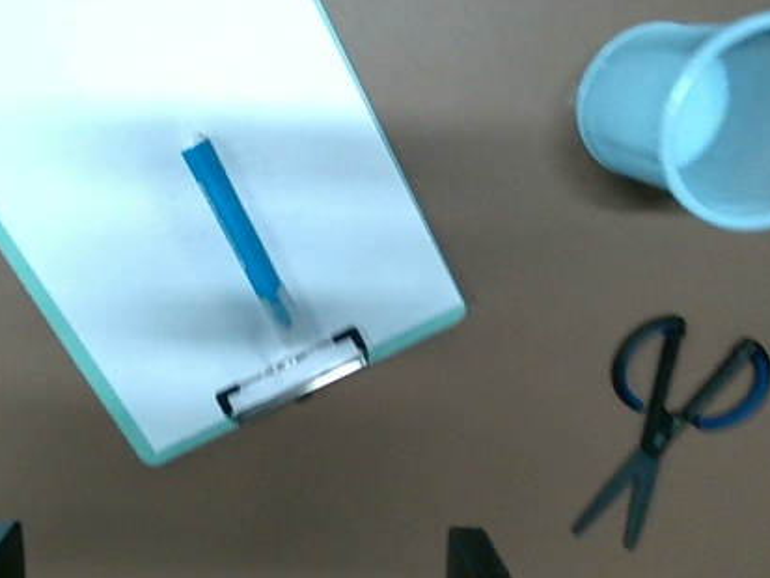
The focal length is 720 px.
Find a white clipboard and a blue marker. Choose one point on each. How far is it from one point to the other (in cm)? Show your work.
White clipboard: pixel (129, 10), depth ≈ 37.4 cm
Blue marker: pixel (204, 163), depth ≈ 38.5 cm
Gap in the image plane ≈ 8.7 cm
Depth gap = 38.5 - 37.4 = 1.1 cm
Distance = √(gap in the image plane² + depth gap²) = √(8.7² + 1.1²) = 8.8 cm
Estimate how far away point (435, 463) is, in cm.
45.9
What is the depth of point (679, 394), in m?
0.446
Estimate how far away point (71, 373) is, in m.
0.438
